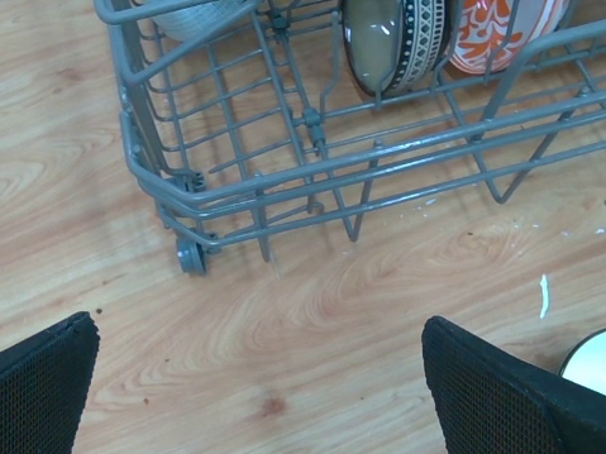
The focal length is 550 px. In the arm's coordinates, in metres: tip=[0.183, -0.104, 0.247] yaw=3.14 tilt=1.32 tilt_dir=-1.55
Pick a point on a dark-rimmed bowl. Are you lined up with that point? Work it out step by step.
Dark-rimmed bowl: pixel (397, 17)
Where the gripper would land if it went straight down: (286, 437)
Error right in the picture ≈ 0.078 m
Error up in the picture ≈ 0.252 m
Picture right, in the arm's axes = (cos(yaw), sin(yaw)) = (cos(3.14), sin(3.14)) = (-1.000, 0.002)
Picture up, in the arm's axes = (-sin(yaw), cos(yaw)) = (-0.002, -1.000)
Move = error right × picture right + error up × picture up = 0.078 × (-1.000, 0.002) + 0.252 × (-0.002, -1.000) = (-0.079, -0.252) m
Goal = tip + move = (0.183, -0.104) + (-0.079, -0.252) = (0.104, -0.356) m
Length of the move = √((-0.079)² + (-0.252)²) = 0.264 m
Lined up (within 0.02 m)? 0.264 ≥ 0.02, so no
